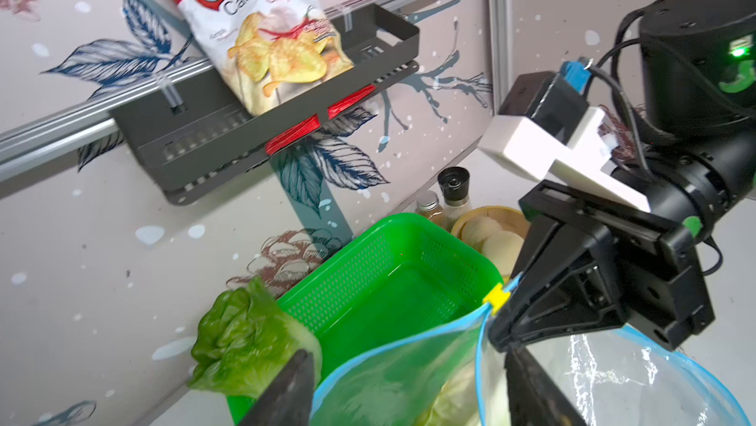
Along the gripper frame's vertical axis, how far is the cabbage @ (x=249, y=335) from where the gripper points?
9.8 in down

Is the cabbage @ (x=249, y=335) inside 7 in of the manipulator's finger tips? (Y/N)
N

